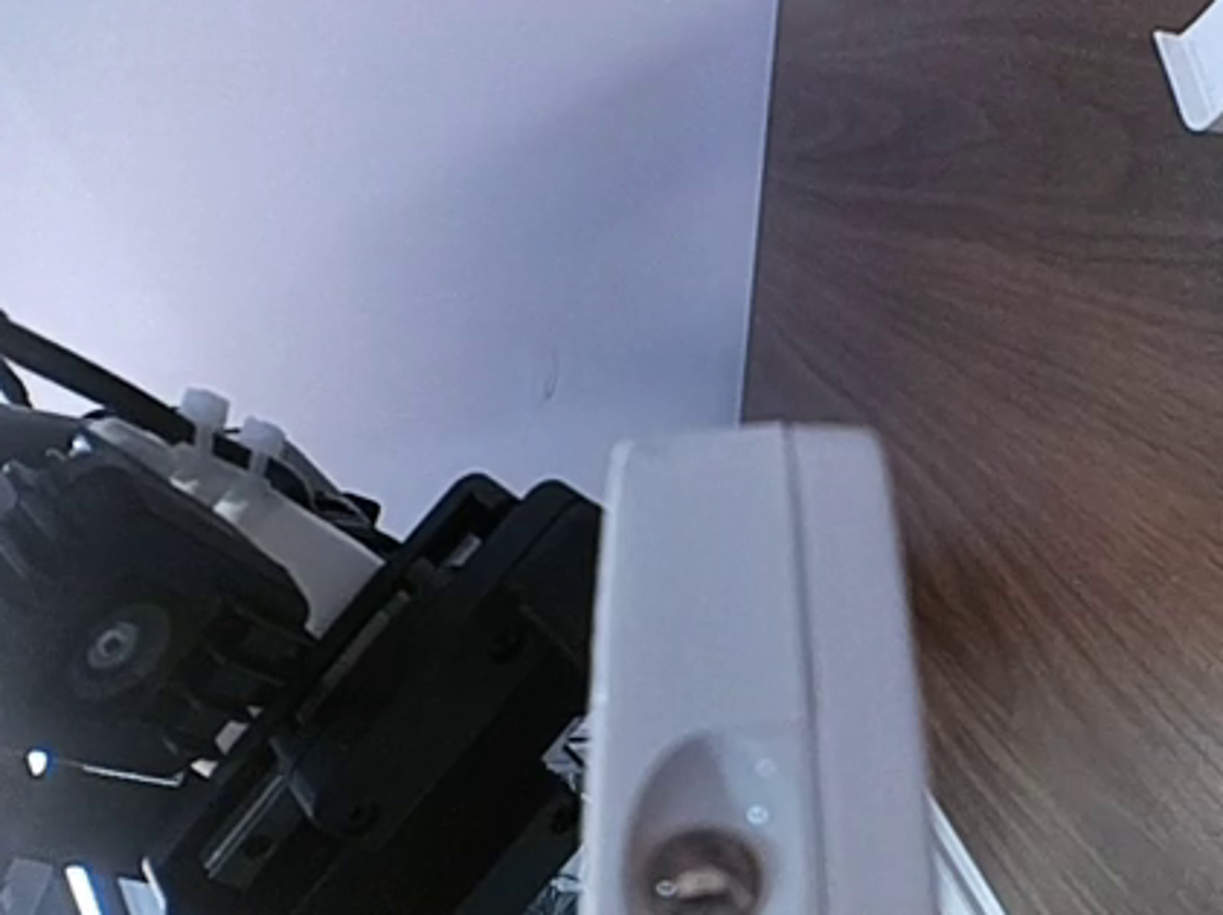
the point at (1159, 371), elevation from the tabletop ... 0.000 m.
